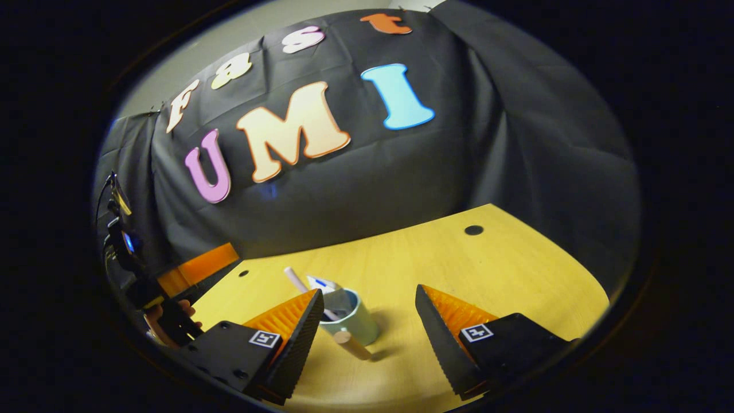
<question>What's the depth of the point at [371, 141] in this frame? Answer in centimeters. Roughly is fine.</question>
<answer>54 centimeters.</answer>
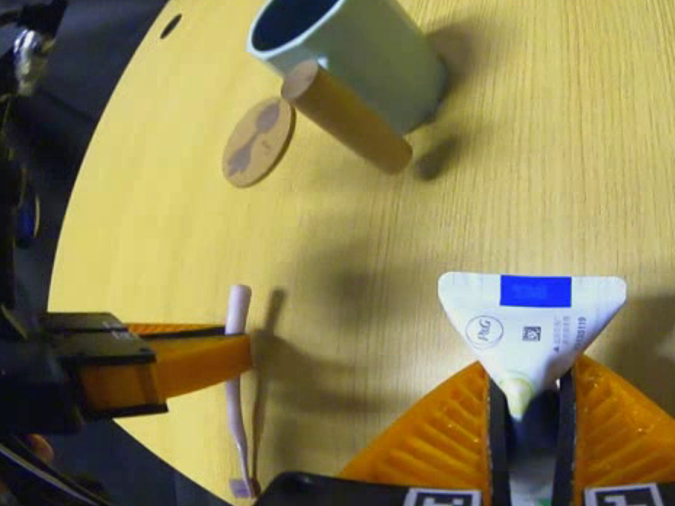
<question>What's the depth of the point at [552, 252] in this frame? Answer in centimeters. Roughly is fine.</question>
<answer>20 centimeters.</answer>
